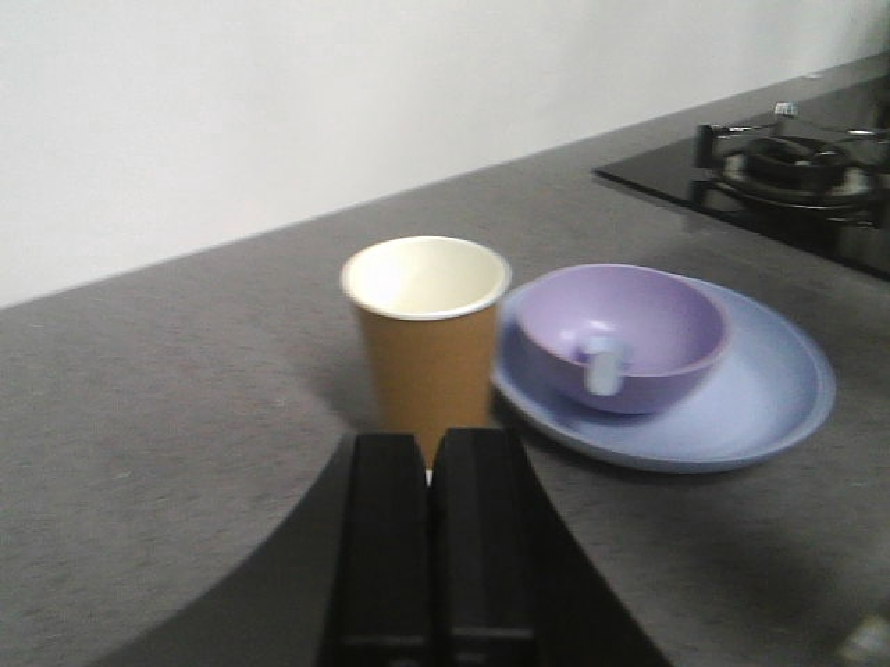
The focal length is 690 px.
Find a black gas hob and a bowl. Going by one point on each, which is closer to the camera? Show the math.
Black gas hob: pixel (793, 167), depth ≈ 69.0 cm
Bowl: pixel (633, 327), depth ≈ 51.3 cm
Depths: 51.3 < 69.0
Answer: bowl
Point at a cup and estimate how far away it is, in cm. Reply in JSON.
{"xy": [424, 349], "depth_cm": 34.9}
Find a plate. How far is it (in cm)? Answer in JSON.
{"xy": [772, 403], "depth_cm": 45.0}
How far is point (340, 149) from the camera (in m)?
0.747
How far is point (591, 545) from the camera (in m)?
0.370
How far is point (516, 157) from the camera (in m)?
0.901
